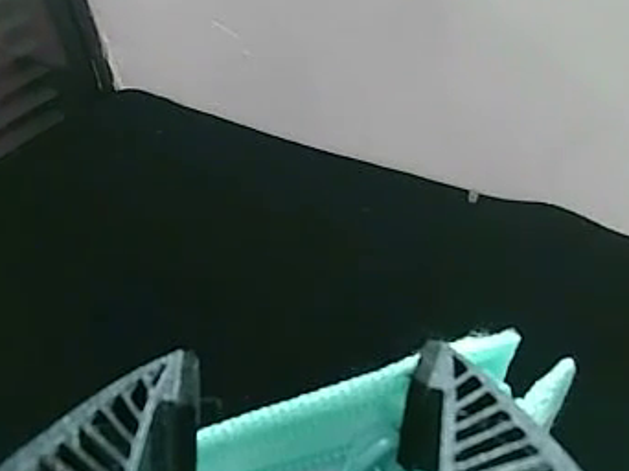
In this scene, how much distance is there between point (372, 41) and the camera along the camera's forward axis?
535 mm

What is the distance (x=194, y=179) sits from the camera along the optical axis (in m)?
0.623

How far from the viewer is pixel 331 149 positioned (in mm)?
631

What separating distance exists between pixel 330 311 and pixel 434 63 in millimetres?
165

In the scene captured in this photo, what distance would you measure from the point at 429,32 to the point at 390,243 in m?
0.131

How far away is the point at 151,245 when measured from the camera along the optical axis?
1.872 feet

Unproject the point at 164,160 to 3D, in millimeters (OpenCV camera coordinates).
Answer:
(-118, -59, 648)

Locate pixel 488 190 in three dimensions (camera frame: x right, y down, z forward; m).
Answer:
(0.116, -0.030, 0.571)

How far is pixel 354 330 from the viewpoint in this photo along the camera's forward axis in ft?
1.574

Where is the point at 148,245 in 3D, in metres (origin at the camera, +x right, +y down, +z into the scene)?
(-0.116, 0.007, 0.571)

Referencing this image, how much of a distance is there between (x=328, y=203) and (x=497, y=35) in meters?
0.159

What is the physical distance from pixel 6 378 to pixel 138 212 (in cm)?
16.1

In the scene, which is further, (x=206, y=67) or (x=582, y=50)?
(x=206, y=67)

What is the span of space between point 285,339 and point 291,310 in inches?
0.97

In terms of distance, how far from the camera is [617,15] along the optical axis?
0.440m

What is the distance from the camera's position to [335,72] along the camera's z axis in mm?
571

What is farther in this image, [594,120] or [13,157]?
[13,157]

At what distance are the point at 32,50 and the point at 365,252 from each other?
1.074ft

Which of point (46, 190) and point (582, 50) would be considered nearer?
point (582, 50)

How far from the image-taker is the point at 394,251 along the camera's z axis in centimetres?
52.8

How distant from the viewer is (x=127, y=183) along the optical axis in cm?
63.4
